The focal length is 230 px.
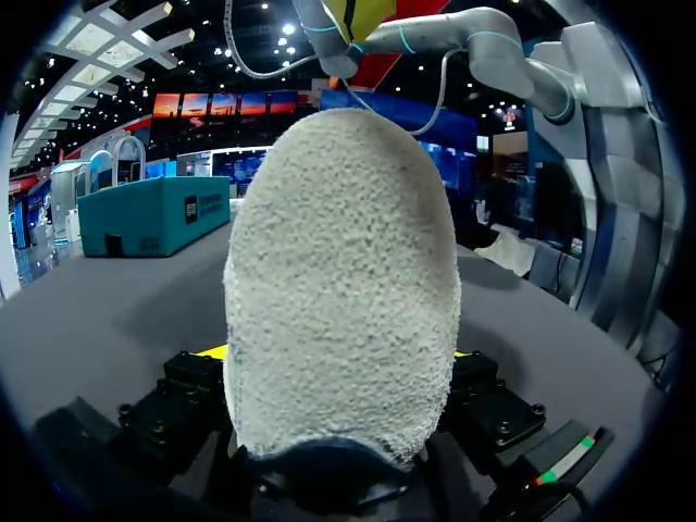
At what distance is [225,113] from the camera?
13.562 ft

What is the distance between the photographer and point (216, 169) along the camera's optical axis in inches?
179.45

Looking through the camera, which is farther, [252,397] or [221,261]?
[221,261]

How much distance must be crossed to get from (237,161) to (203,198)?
5180 millimetres

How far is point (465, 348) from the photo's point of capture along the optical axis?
159mm

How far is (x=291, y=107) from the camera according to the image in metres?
4.497

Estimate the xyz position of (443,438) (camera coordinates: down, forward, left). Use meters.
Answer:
(0.095, 0.086, -0.055)

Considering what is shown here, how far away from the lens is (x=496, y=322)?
7.54 inches

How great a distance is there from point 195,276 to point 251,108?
570.9cm

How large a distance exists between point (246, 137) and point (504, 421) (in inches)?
227.48

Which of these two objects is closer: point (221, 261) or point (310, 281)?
point (310, 281)

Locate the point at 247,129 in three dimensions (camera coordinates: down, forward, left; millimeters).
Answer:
(-3040, 4436, 2174)

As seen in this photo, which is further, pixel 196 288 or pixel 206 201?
pixel 206 201

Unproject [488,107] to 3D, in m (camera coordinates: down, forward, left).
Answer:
(-3.498, 3.555, -3.382)

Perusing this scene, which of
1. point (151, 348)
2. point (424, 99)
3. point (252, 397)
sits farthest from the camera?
point (424, 99)

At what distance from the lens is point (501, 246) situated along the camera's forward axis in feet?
5.662

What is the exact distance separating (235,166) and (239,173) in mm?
199

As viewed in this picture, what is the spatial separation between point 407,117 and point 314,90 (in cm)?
367.4

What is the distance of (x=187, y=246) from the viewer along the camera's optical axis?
392mm

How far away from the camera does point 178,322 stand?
0.550 feet

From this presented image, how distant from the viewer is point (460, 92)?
3.827 meters

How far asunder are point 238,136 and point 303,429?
579.2 cm

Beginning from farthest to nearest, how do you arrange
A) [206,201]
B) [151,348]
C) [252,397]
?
[206,201] > [151,348] > [252,397]
